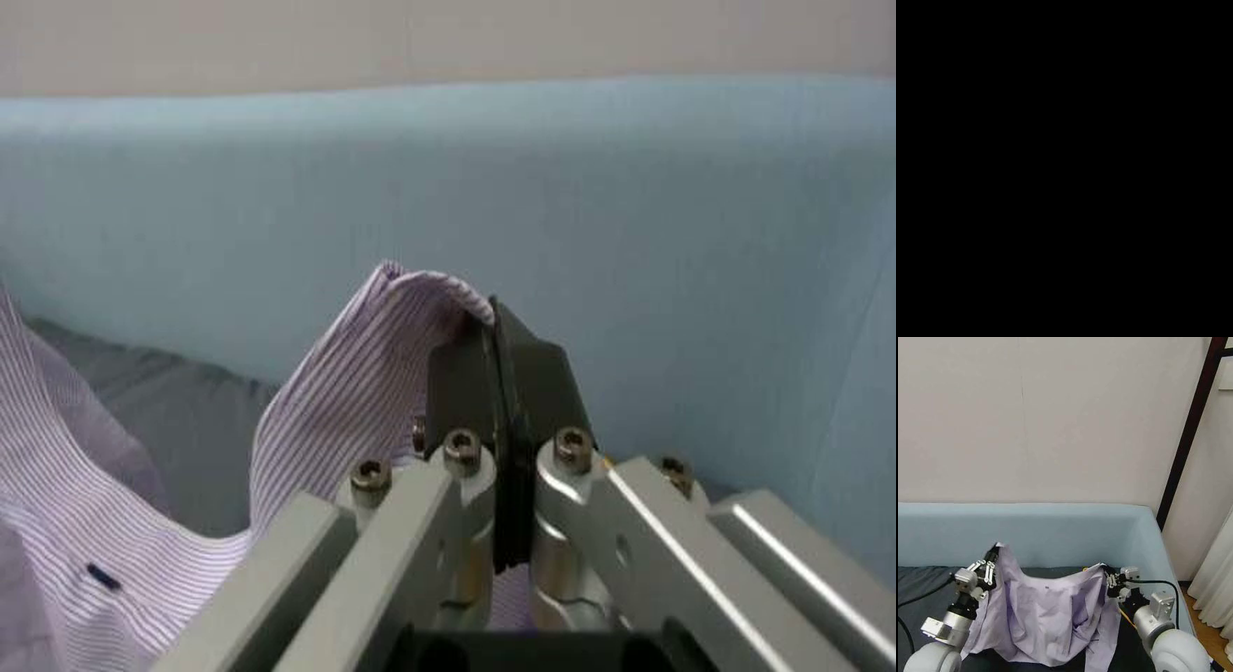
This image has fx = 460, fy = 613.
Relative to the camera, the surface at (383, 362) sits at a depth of 14 centimeters.
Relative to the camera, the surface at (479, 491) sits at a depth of 9 centimeters.
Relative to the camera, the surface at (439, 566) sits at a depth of 8 centimeters.
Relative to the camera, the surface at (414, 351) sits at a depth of 14 centimeters.
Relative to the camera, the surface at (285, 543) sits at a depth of 7 centimeters.
